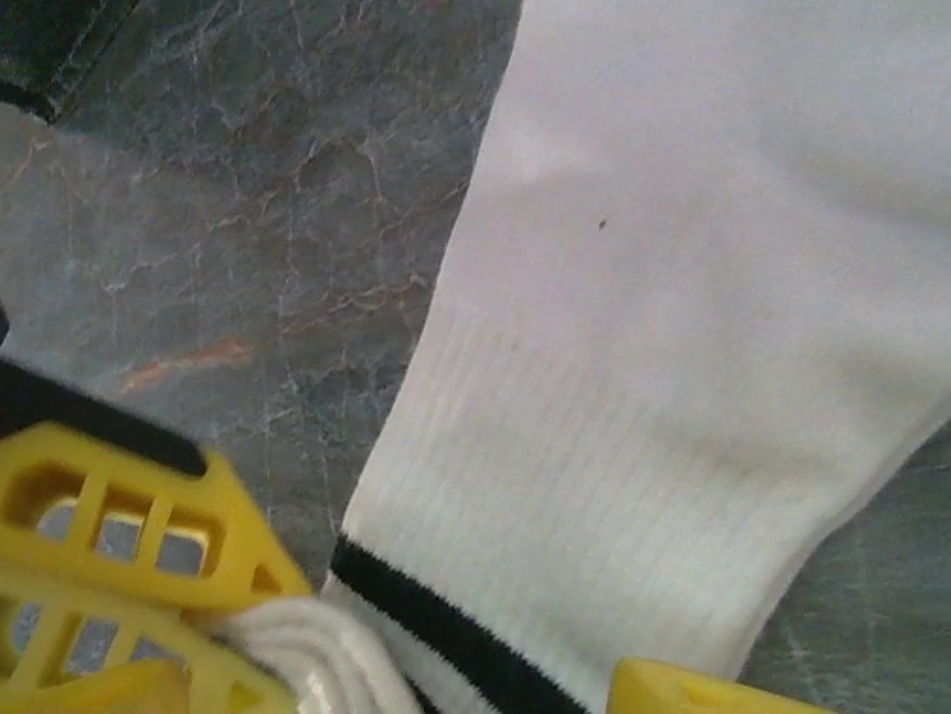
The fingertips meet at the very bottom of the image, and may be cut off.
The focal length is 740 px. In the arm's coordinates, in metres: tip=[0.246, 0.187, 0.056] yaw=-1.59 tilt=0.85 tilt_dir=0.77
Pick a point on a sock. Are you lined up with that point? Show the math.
Sock: at (712, 306)
Going straight down, the gripper lands at: (534, 648)
Offset right in the picture ≈ 0.030 m
Offset up in the picture ≈ 0.054 m
Picture right, in the arm's axes = (cos(yaw), sin(yaw)) = (cos(-1.59), sin(-1.59)) = (-0.019, -1.000)
Picture up, in the arm's axes = (-sin(yaw), cos(yaw)) = (1.000, -0.019)
Move = offset right × picture right + offset up × picture up = 0.030 × (-0.019, -1.000) + 0.054 × (1.000, -0.019) = (0.053, -0.031) m
New position = tip + move = (0.246, 0.187) + (0.053, -0.031) = (0.299, 0.156) m
Length of the move = √(0.053² + (-0.031)²) = 0.061 m
Lined up (within 0.02 m)? 0.061 ≥ 0.02, so no
